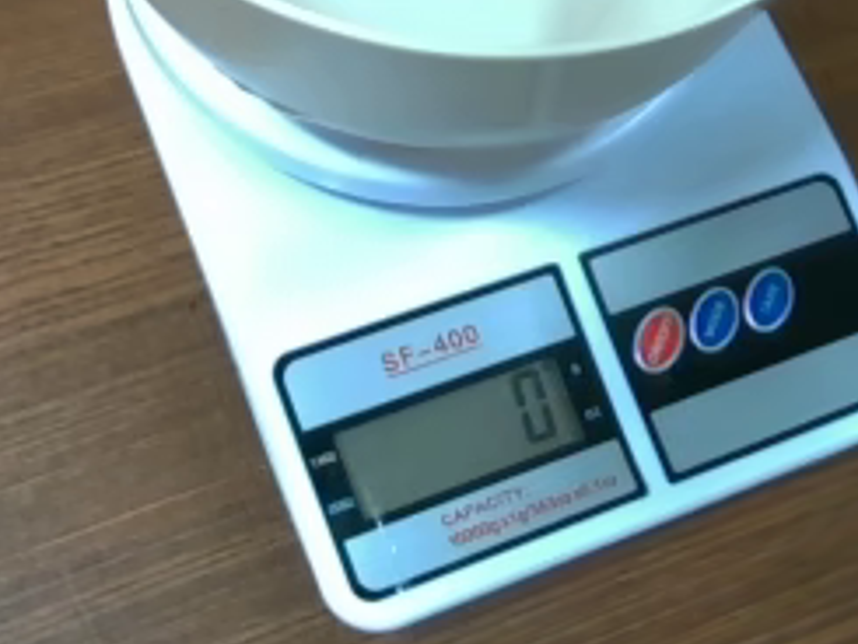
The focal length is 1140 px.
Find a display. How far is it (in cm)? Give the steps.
Position in the image: (495, 421)
Opposite edges: (351, 479), (570, 394)
Apparent size = √((570 − 351)² + (479 − 394)²) = 235 px
Physical size ≈ 5.1 cm
Distance from the camera = focal length × physical size / apparent size = 1140 × 5.1 / 235 = 24.7 cm
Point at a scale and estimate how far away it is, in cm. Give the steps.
Position in the image: (544, 365)
Opposite edges: (217, 312), (804, 81)
Apparent size = √((804 − 217)² + (312 − 81)²) = 631 px
Physical size ≈ 15.0 cm
Distance from the camera = focal length × physical size / apparent size = 1140 × 15.0 / 631 = 27.1 cm
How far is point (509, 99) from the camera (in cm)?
18.9
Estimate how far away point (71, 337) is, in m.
0.261
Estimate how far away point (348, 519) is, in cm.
23.8
